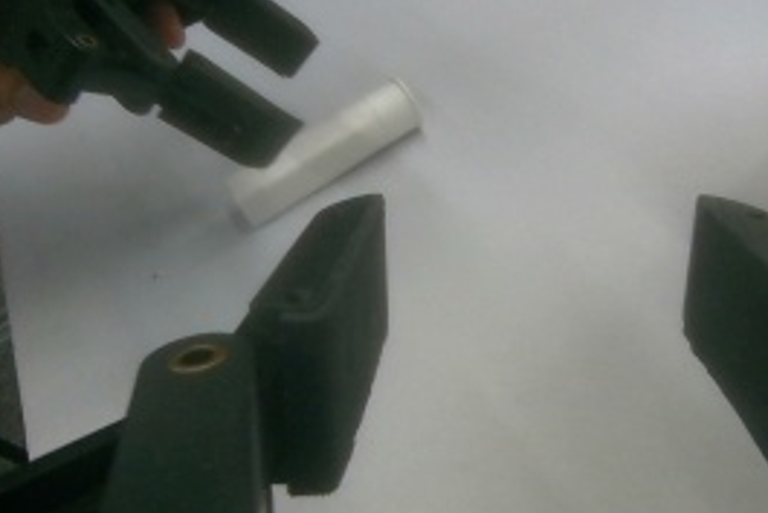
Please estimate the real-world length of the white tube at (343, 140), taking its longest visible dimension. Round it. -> Around 0.09m long.
